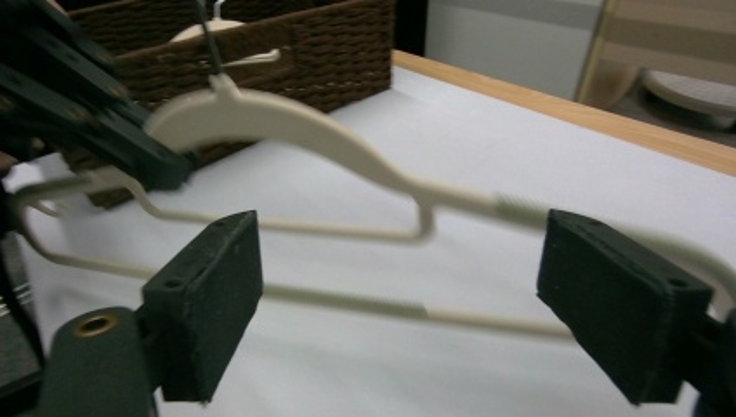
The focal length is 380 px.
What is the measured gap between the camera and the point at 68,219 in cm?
34.7

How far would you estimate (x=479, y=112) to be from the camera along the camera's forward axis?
1.476 ft

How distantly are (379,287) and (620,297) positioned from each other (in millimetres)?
201

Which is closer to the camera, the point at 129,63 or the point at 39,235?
the point at 129,63

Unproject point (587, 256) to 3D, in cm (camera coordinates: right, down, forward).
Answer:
(4.7, 1.0, 8.0)

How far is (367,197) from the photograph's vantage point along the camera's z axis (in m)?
0.344

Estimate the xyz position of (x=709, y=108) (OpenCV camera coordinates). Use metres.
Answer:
(1.309, -0.381, 1.435)

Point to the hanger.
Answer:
(287, 131)

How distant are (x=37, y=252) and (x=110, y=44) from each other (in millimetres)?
334

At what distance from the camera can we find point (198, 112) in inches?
6.25

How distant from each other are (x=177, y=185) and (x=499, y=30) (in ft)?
5.116

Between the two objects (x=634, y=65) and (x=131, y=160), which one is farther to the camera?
(x=634, y=65)

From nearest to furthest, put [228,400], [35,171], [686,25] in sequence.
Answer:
[228,400], [35,171], [686,25]

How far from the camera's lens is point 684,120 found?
4.978 feet

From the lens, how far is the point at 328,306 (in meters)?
0.255

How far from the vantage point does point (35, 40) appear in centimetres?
16.5

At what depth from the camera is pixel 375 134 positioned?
16.80 inches

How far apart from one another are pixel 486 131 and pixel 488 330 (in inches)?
9.88
